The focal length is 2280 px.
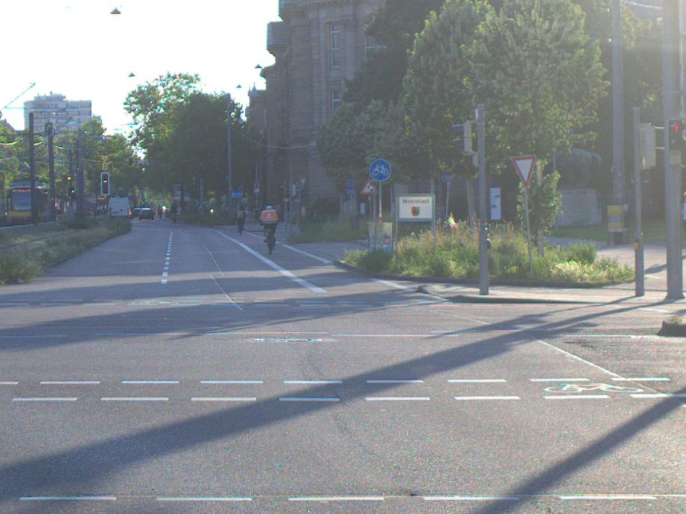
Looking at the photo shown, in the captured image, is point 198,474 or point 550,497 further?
point 198,474

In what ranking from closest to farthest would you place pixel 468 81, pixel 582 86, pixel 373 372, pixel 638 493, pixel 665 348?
pixel 638 493
pixel 373 372
pixel 665 348
pixel 582 86
pixel 468 81

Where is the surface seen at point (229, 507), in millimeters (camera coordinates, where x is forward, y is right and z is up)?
(11809, -587, -1290)

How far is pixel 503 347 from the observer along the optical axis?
25.0 m

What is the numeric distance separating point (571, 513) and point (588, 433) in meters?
4.06

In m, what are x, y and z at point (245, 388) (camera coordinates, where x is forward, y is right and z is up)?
(19.47, -0.83, -1.12)

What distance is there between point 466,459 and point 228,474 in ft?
5.41

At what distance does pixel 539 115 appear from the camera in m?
55.5

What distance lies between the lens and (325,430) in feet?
51.9

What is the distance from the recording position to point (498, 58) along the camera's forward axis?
2220 inches

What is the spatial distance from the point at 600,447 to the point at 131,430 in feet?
10.7

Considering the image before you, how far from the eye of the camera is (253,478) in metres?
13.0

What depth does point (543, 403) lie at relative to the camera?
18.0 metres

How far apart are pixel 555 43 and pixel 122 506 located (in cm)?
4454

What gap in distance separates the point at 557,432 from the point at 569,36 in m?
40.4

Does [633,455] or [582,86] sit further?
[582,86]

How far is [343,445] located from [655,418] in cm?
291

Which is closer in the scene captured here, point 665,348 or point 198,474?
point 198,474

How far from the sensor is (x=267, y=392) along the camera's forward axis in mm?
19089

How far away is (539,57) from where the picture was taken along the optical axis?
182 feet

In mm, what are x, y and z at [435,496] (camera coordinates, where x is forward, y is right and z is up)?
(12337, 496, -1282)

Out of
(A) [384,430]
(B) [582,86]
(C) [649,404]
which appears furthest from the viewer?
(B) [582,86]

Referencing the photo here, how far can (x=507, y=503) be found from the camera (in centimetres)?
1195
